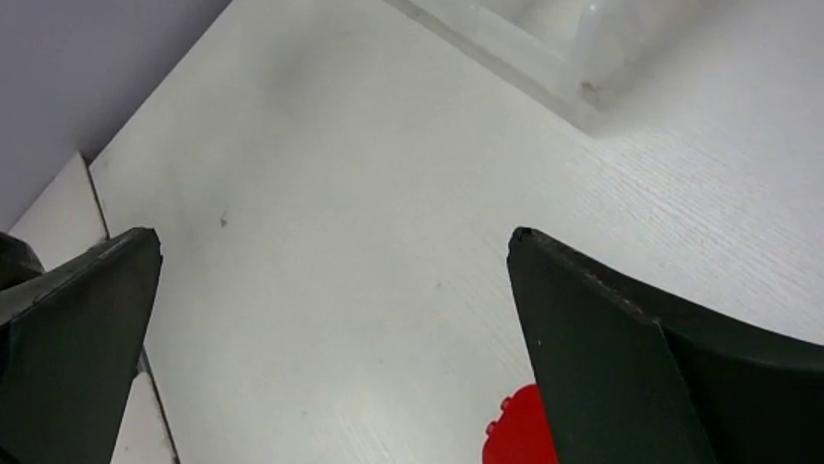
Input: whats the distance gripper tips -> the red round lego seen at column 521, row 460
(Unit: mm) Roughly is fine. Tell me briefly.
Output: I'd put it at 240 mm.
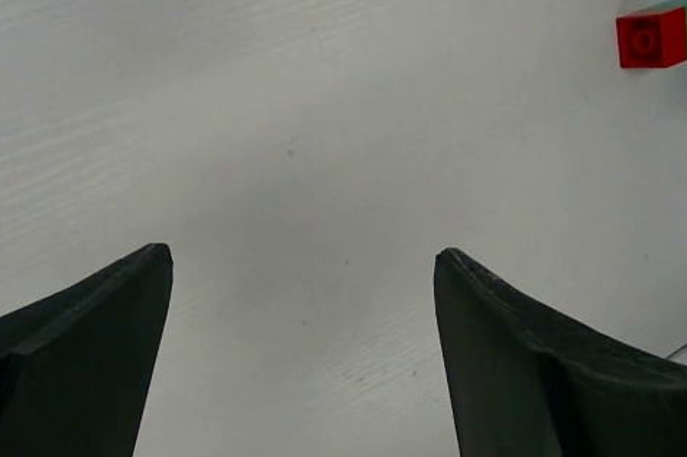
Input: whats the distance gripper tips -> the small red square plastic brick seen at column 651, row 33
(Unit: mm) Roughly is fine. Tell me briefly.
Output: I'd put it at 287 mm.
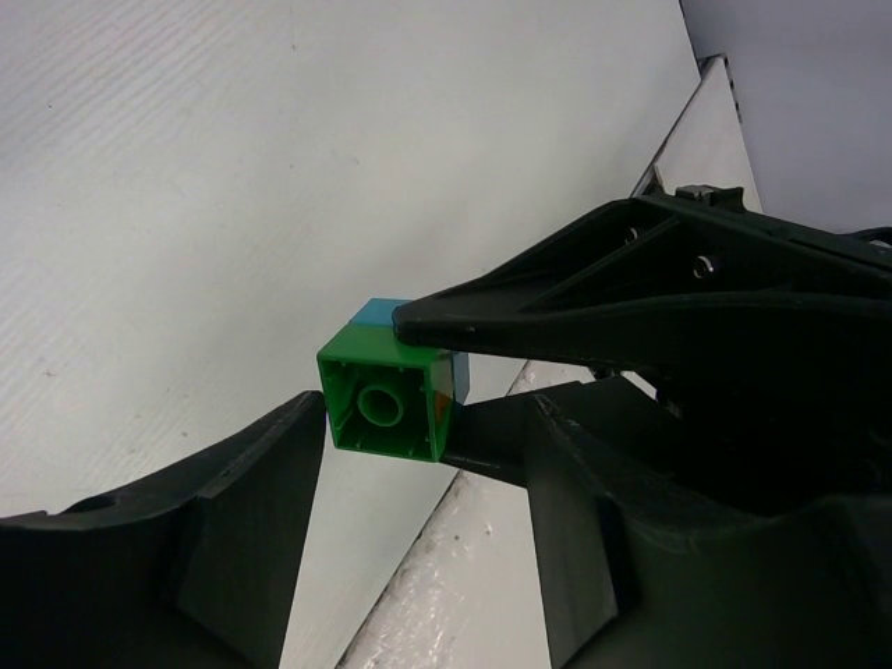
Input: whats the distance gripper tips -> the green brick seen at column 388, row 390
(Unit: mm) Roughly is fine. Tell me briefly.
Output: I'd put it at 12 mm.
